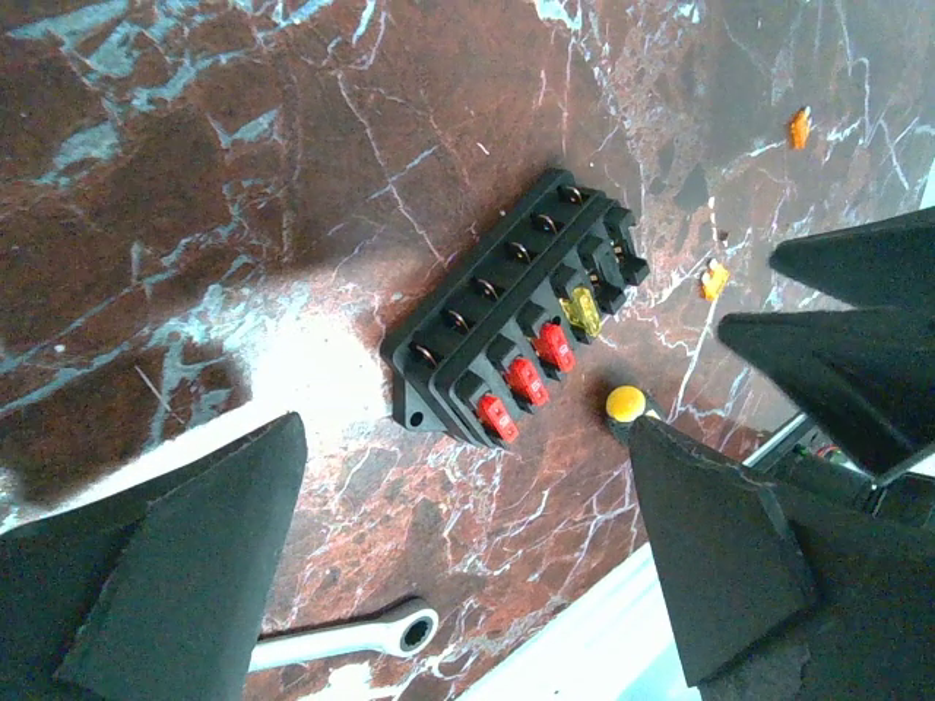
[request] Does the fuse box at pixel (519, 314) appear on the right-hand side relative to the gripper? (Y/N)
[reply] Y
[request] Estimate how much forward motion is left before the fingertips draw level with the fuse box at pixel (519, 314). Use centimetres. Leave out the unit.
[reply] 4.0
